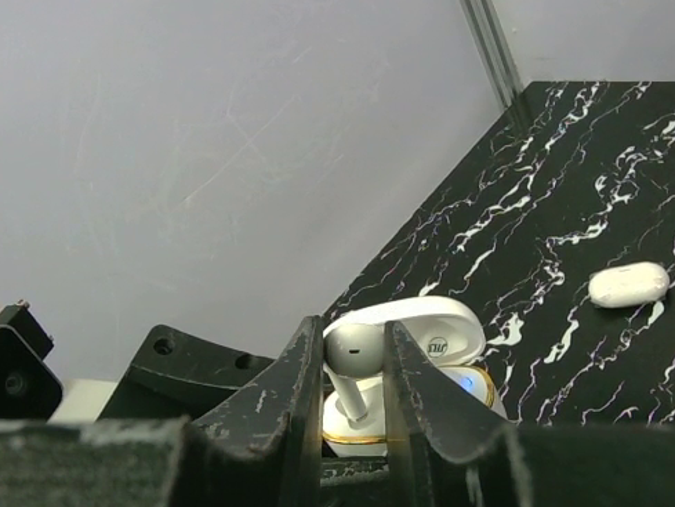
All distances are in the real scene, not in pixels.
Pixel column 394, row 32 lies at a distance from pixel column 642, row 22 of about 30.4 centimeters.
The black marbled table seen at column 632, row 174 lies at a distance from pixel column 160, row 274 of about 53.8 centimeters.
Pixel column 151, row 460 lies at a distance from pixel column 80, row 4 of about 57.5 centimeters.
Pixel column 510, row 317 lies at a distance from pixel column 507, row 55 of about 46.1 centimeters.
